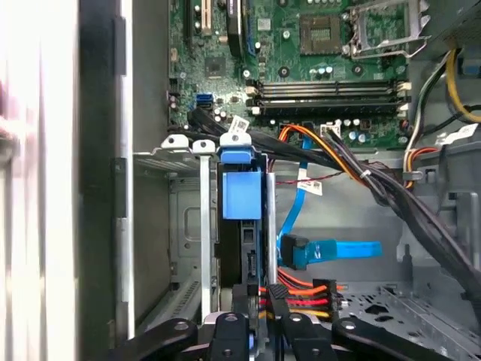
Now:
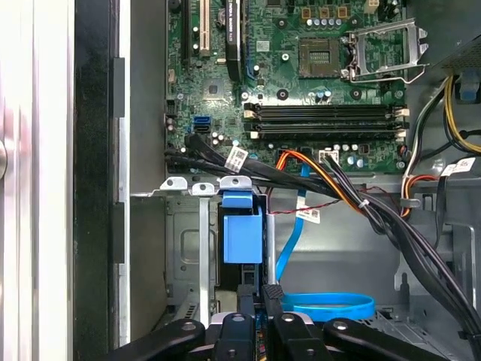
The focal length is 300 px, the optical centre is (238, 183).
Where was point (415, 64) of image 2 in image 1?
[416, 37]
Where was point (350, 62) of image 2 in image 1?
[351, 38]
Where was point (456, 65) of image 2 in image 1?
[459, 36]
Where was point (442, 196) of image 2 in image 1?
[444, 165]
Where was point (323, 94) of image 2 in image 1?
[324, 70]
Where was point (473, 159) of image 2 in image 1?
[476, 125]
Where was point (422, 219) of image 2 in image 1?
[424, 192]
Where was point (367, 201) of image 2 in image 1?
[368, 172]
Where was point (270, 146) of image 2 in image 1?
[272, 122]
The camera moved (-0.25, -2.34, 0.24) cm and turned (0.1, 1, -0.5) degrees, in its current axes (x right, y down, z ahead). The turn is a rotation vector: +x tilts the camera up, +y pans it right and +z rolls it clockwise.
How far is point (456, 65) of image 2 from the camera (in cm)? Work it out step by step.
Same point in image 1: (459, 36)
Lens distortion: small
With the camera's turn undone = (459, 36) rotated by (-0.1, -1, 0.5) degrees = (452, 40)
Parallax in y = 40 − 65 = -25 px
Pixels from centre = 40 − 183 = -143 px
Depth = (focal length × move down − pixels from centre × move ahead) / parallax = (300 × (-2.34) − (-143) × 0.24) / (-25) = (-702 − (-34.32)) / (-25) = -667.68 / (-25) = 26.7 cm
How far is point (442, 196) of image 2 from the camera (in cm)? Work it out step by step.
Same point in image 1: (444, 165)
Lens distortion: small
With the camera's turn undone = (444, 165) rotated by (-0.1, -1, 0.5) degrees = (437, 167)
Parallax in y = 167 − 196 = -29 px
Pixels from centre = 167 − 183 = -16 px
Depth = (focal length × move down − pixels from centre × move ahead) / parallax = (300 × (-2.34) − (-16) × 0.24) / (-29) = (-702 − (-3.84)) / (-29) = -698.16 / (-29) = 24.1 cm
